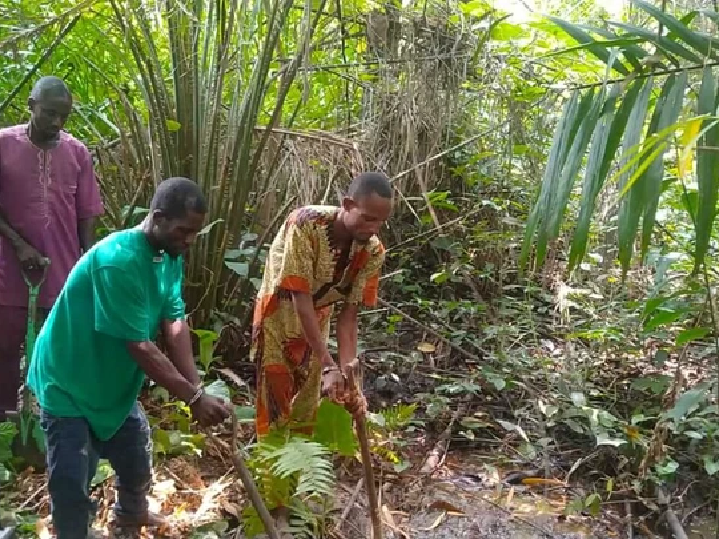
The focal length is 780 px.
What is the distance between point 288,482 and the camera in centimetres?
286

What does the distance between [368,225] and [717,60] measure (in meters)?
1.18

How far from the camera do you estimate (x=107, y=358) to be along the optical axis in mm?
2290

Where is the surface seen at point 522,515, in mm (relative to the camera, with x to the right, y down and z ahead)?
(697, 1055, 3393)

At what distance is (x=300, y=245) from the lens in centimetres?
289

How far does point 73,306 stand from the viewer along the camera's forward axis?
7.43 ft

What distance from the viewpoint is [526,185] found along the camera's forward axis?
5.78 m

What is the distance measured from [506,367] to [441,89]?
191 cm

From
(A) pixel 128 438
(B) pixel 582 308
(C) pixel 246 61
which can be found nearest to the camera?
(A) pixel 128 438

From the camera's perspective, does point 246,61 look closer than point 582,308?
Yes

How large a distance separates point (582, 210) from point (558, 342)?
3032 mm

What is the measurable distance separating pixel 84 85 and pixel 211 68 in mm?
932

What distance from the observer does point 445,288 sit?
547cm

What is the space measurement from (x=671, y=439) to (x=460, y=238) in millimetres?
2214

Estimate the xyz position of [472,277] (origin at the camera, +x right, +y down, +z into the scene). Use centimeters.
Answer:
(78, 6, 545)

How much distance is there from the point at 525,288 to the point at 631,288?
66 cm

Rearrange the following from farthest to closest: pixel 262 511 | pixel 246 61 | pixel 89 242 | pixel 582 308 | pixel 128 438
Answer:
1. pixel 582 308
2. pixel 246 61
3. pixel 89 242
4. pixel 128 438
5. pixel 262 511

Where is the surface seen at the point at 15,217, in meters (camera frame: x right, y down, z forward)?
(-1.37, -0.21, 3.04)

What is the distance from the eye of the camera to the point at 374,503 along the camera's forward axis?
2629mm

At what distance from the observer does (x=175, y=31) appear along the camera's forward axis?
3.78 meters

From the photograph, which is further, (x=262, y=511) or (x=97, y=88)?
(x=97, y=88)

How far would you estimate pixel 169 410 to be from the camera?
12.2 feet
